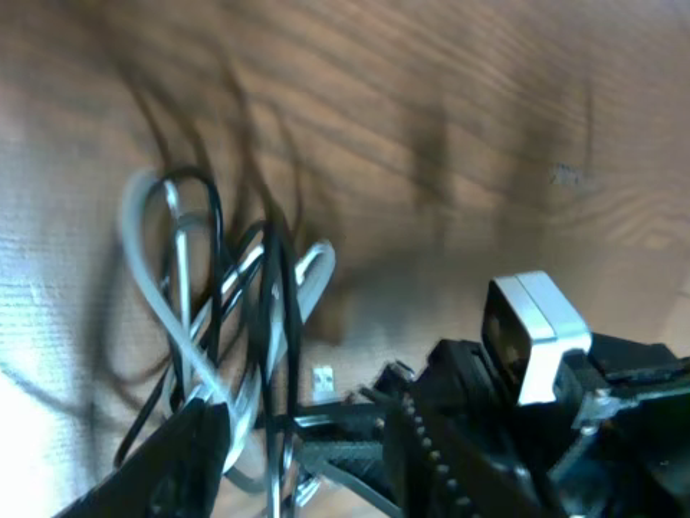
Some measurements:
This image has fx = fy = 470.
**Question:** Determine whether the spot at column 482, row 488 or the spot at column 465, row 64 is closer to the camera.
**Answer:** The spot at column 482, row 488.

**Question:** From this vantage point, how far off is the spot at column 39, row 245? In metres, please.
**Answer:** 0.154 m.

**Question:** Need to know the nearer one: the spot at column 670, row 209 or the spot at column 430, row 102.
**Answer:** The spot at column 430, row 102.

